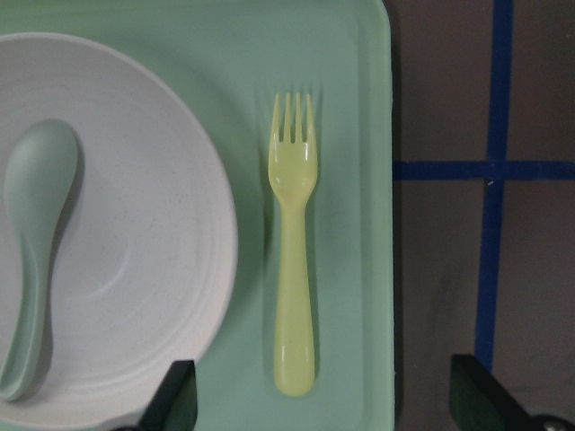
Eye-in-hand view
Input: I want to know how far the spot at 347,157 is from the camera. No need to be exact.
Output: I'd estimate 0.21 m.
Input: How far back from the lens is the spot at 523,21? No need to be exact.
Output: Approximately 0.20 m.
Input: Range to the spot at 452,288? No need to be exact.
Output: Approximately 0.22 m.
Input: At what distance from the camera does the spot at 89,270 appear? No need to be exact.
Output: 0.22 m or so.
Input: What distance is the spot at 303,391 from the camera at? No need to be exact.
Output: 0.22 m.
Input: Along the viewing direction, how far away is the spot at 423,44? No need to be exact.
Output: The spot at 423,44 sits about 0.21 m away.
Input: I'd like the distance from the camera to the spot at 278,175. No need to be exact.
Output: Around 0.21 m.
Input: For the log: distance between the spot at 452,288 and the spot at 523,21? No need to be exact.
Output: 0.14 m or so.
